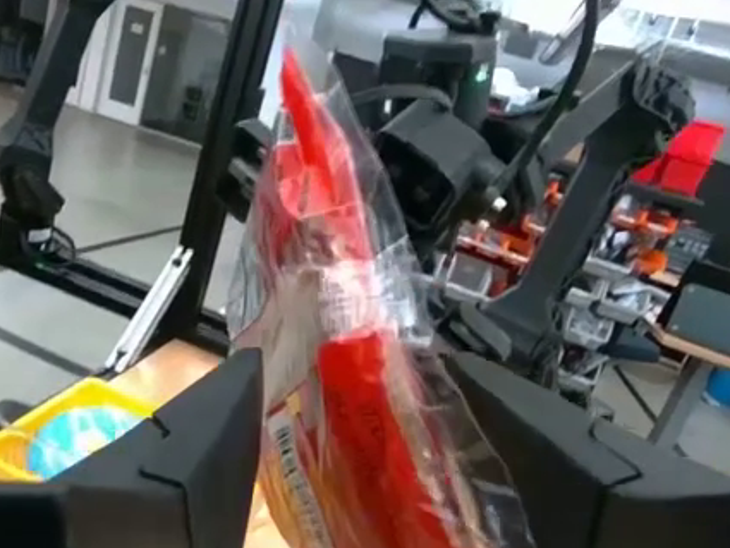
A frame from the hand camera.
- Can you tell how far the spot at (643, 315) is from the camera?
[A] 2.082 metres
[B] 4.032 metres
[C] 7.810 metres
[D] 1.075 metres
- A
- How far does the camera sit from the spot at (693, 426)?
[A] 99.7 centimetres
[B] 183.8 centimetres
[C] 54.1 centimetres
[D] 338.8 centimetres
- D
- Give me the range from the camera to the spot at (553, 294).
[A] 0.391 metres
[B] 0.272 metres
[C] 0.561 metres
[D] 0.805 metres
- C
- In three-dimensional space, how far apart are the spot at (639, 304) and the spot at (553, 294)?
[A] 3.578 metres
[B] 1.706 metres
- B
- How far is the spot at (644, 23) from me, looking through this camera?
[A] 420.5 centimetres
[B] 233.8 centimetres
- A
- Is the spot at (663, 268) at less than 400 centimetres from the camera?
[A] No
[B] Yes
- B
